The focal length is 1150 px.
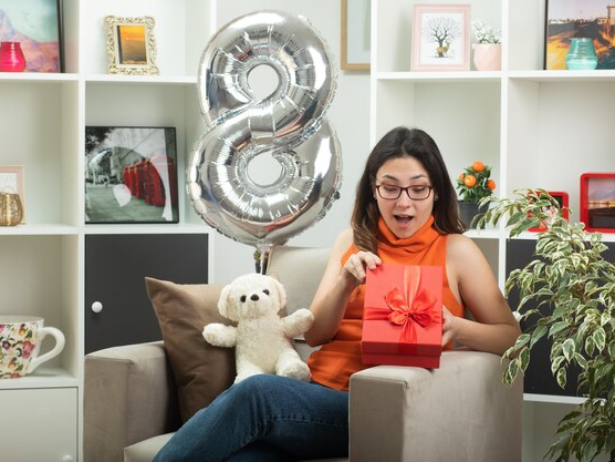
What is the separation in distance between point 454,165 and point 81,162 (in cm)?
113

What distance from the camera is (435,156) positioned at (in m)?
2.60

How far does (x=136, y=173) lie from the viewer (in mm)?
3551

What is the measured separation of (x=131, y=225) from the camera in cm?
343

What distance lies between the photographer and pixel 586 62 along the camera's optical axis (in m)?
3.19

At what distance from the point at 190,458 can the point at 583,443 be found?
873 mm

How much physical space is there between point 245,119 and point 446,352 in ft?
2.73

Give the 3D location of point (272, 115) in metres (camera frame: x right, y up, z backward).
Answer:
(-0.09, 0.29, -2.87)

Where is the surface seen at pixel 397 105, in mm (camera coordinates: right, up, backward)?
(272, 377, -3453)

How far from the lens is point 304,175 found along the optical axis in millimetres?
2951

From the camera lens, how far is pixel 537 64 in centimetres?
336

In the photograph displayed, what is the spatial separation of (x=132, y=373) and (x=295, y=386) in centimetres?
38

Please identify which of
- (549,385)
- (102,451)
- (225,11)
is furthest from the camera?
(225,11)

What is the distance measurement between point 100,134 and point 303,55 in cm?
92

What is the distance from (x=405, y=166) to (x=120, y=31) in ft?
4.18

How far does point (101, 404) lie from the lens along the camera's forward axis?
98.8 inches

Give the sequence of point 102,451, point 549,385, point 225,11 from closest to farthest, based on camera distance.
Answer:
1. point 102,451
2. point 549,385
3. point 225,11

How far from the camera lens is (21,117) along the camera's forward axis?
357cm

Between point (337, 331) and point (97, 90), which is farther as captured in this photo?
point (97, 90)

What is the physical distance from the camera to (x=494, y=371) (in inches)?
96.9

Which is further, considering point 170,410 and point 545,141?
point 545,141

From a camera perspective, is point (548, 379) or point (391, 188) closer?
point (391, 188)

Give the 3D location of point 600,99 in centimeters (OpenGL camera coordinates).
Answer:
(85, 38, -334)
